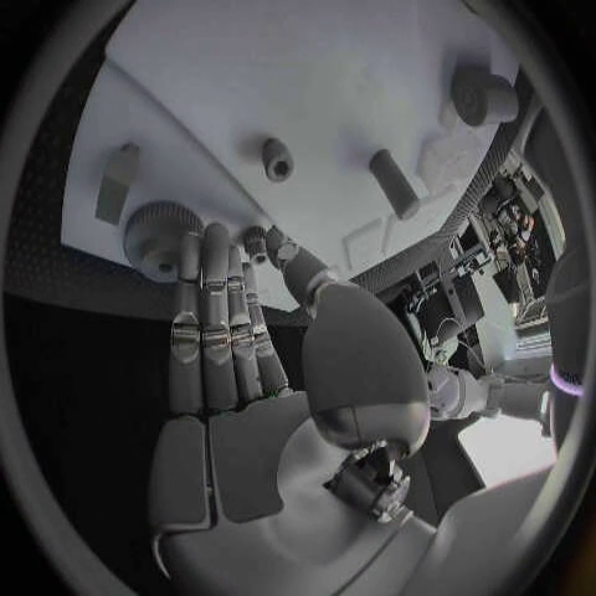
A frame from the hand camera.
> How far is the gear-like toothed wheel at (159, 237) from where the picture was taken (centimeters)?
8.2
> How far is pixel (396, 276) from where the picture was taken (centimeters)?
54.0
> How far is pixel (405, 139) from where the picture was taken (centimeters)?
7.9
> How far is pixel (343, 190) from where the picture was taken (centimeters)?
11.0
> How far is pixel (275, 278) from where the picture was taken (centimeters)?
22.4
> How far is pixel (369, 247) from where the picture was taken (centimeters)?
22.4
